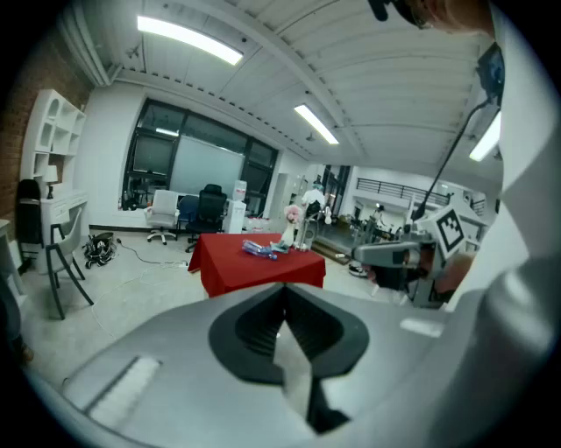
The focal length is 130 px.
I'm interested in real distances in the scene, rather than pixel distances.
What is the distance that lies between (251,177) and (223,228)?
1.634 metres

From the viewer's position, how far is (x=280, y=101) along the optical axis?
2.002 meters

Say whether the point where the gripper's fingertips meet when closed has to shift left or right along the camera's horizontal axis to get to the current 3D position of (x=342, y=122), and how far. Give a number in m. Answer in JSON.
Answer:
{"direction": "right", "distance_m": 1.037}

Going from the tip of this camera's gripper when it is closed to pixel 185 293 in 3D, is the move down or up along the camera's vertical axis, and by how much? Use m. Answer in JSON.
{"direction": "down", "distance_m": 0.740}

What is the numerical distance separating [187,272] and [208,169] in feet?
7.721

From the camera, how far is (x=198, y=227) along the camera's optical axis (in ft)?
6.281

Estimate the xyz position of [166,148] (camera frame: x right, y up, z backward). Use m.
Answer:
(-2.376, 1.456, -2.014)

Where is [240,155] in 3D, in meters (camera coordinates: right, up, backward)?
(-1.114, 1.696, -3.241)

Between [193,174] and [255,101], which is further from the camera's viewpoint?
[193,174]

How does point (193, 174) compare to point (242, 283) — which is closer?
point (242, 283)

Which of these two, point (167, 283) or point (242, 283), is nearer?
point (242, 283)

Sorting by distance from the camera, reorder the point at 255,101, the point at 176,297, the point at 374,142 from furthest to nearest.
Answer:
the point at 374,142 → the point at 255,101 → the point at 176,297

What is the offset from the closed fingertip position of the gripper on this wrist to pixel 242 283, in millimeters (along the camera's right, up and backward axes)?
(-181, -224, -414)

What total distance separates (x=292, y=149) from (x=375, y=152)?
7.839ft

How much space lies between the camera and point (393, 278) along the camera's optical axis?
182mm

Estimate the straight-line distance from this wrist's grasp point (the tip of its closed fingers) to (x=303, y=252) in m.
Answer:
1.006

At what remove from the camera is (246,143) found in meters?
3.277

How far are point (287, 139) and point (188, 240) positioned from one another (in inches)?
143.32

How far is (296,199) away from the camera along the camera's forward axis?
4008 millimetres

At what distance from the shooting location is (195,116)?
217.6 centimetres

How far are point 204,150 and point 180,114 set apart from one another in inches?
39.10

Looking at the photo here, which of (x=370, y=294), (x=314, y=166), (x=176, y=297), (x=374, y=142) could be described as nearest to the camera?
(x=176, y=297)

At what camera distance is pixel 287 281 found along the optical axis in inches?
28.34

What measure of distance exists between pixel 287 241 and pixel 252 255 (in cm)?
37.5

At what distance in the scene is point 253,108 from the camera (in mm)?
2375

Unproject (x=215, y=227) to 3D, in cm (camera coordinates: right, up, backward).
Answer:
(-113.1, -15.4, -208.3)

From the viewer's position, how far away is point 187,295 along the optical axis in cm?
109.3
